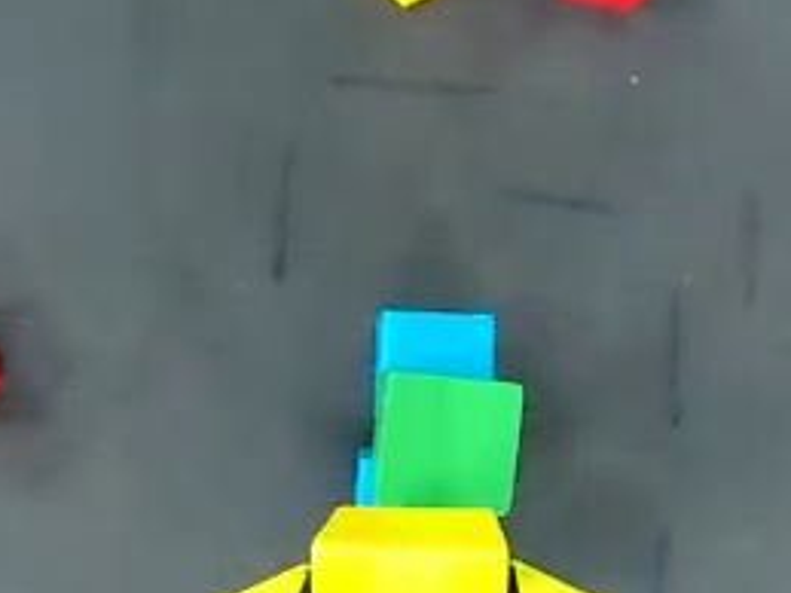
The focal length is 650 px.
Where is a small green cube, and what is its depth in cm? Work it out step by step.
Position in the image: (450, 429)
Edge pixels: (377, 437), (517, 450)
Apparent span = sqrt((517 - 377)**2 + (450 - 437)**2) = 141 px
True span ~ 3.0 cm
Depth = focal length * true span / apparent span = 650 * 3.0 / 141 = 13.8 cm
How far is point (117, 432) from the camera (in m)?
0.18
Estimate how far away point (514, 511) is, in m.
0.19
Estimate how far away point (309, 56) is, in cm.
19.6
